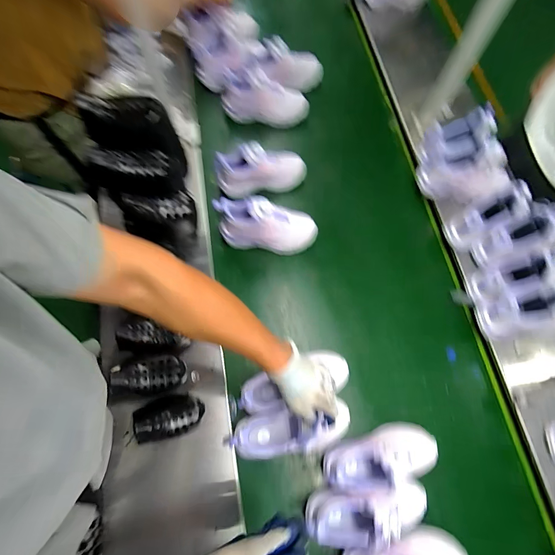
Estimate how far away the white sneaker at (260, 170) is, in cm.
74.9
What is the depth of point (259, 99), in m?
0.783
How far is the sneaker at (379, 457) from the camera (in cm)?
54.3
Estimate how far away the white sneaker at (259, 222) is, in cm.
68.7
